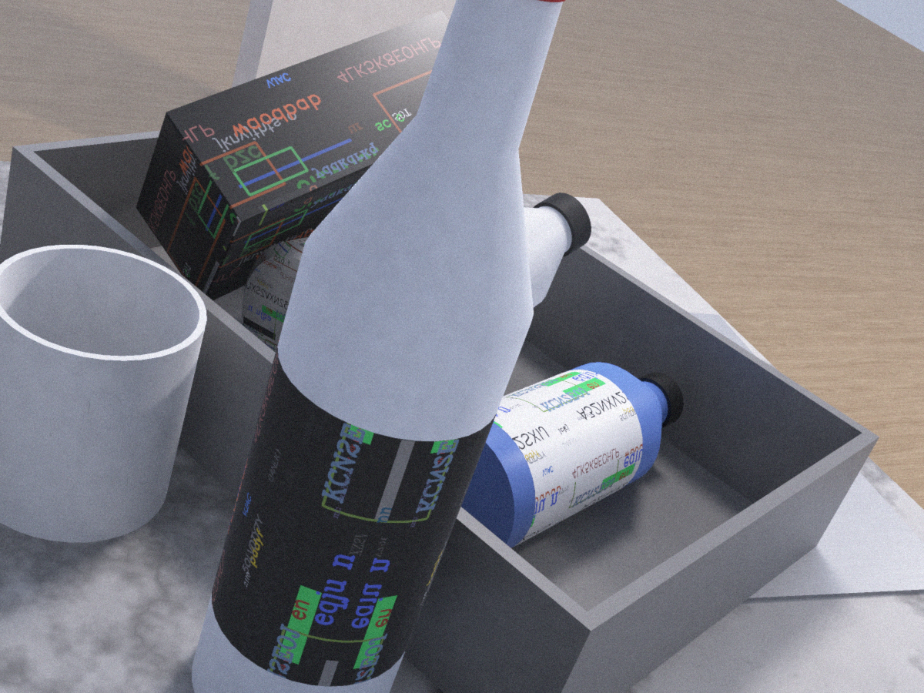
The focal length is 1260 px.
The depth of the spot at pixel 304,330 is 15.2 inches.
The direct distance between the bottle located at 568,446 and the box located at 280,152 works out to 7.6 inches.
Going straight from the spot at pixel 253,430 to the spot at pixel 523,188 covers 98.1 inches.
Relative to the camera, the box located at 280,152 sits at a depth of 23.4 inches.
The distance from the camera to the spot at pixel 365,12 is 95.4 inches.
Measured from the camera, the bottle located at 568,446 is 22.5 inches away.
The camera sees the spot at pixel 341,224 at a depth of 14.9 inches.
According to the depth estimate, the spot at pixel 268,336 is 24.7 inches from the camera.
